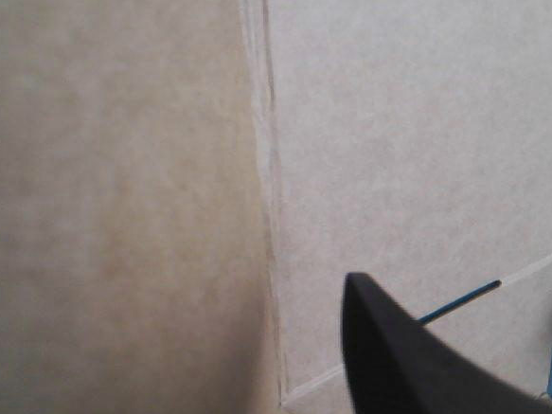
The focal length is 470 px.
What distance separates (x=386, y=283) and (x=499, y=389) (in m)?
0.112

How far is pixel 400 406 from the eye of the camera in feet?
0.264

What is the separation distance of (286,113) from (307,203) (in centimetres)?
3.1

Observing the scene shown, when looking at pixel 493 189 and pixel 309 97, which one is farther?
pixel 493 189

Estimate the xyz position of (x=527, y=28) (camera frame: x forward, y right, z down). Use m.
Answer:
(0.174, 0.092, -0.066)

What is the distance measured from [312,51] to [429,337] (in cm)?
8.2

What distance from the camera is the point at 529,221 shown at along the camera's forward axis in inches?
8.61

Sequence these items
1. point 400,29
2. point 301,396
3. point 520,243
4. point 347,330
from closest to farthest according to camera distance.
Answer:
point 347,330 < point 400,29 < point 301,396 < point 520,243

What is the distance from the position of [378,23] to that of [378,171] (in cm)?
4.8

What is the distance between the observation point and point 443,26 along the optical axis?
0.502 feet

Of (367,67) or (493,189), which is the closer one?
(367,67)

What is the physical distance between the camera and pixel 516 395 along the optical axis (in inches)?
2.71

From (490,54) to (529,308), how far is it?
14.0 centimetres

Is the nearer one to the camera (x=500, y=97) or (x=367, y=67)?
(x=367, y=67)

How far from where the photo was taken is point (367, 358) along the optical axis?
0.100 meters

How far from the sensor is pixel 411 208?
0.575ft

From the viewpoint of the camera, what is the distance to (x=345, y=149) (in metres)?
0.149

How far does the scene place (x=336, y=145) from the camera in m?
0.147

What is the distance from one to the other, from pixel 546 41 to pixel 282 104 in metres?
0.119

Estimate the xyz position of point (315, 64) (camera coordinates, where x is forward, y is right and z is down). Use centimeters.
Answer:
(13.3, 1.1, -4.1)

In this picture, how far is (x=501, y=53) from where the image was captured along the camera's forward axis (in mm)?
171

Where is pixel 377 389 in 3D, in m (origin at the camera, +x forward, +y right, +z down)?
(0.095, 0.020, 0.036)

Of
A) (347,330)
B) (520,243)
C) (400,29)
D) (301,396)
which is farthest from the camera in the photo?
(520,243)
